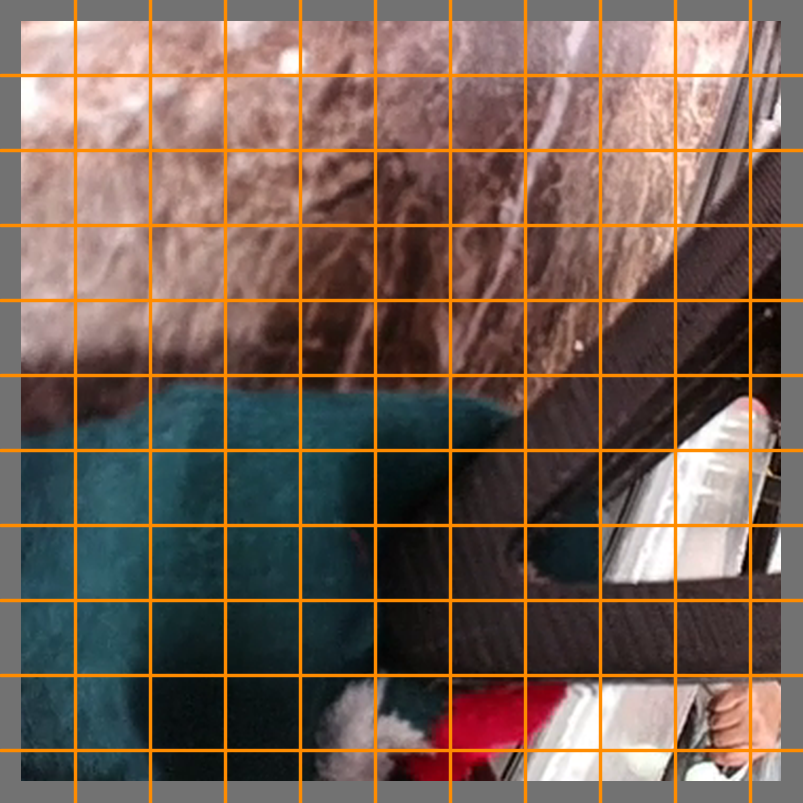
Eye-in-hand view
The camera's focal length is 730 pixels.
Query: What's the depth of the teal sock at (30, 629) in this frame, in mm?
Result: 46 millimetres.
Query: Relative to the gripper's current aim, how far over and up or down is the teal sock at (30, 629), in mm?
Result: 30 millimetres to the left, then 50 millimetres up.
